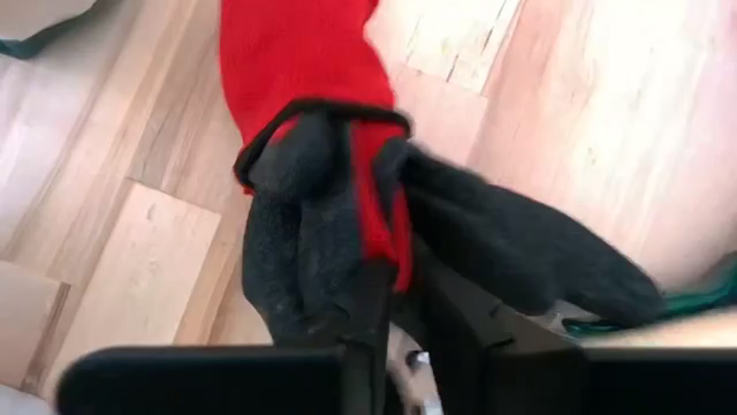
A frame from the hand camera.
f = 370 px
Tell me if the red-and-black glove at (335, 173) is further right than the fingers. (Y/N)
N
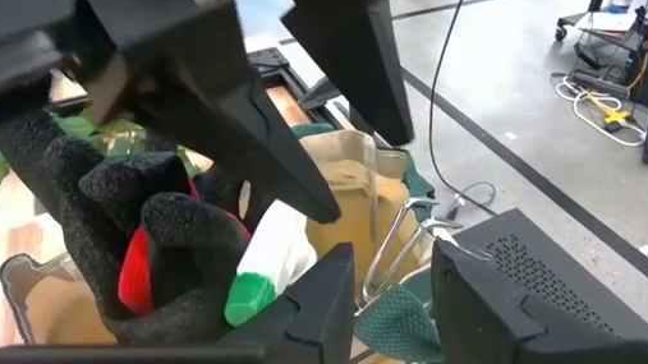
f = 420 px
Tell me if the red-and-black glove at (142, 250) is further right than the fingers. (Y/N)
N
